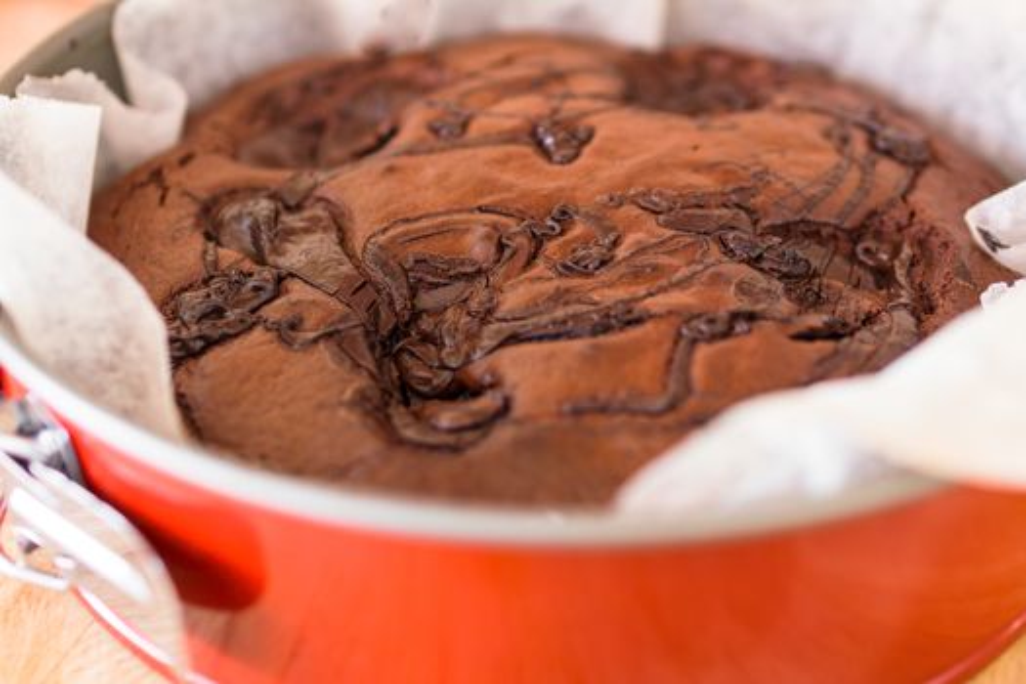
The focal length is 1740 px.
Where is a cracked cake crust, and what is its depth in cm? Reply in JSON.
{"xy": [536, 255], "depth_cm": 41.0}
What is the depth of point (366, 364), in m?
0.384
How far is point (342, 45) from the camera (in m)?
0.533
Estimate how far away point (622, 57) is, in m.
0.523
